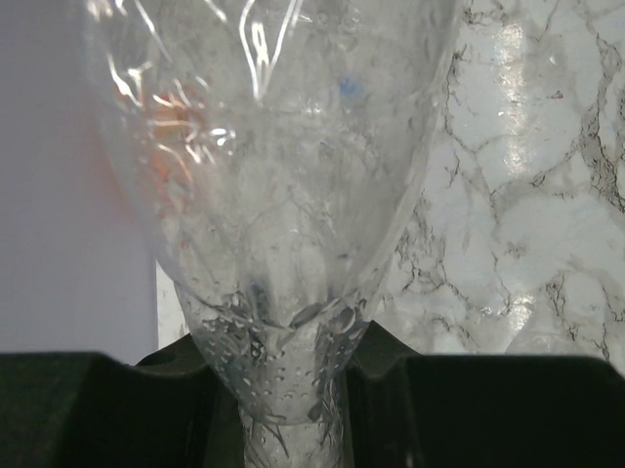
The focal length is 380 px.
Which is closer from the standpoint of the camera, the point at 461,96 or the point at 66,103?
the point at 461,96

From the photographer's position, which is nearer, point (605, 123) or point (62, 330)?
point (605, 123)

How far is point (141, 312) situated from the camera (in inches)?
25.67

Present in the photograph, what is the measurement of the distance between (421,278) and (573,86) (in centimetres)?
20.5

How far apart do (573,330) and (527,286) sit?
47mm

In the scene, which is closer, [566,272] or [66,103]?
[566,272]

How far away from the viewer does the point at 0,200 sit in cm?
49.8

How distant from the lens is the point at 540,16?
31.3cm

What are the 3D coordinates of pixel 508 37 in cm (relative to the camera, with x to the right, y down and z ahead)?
(16.7, -17.4, 32.7)

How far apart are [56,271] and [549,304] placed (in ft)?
2.020

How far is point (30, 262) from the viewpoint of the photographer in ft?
1.716

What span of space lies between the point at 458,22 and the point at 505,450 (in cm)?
40.6

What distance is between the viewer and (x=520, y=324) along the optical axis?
0.328 meters

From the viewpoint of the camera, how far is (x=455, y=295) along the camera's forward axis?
1.183 ft

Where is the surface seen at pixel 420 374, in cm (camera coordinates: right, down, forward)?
(0.9, 1.2, 3.3)

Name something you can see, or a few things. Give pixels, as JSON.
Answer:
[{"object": "bottle", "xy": [284, 224]}]

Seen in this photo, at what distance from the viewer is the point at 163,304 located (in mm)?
653

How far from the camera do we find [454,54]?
35.5cm
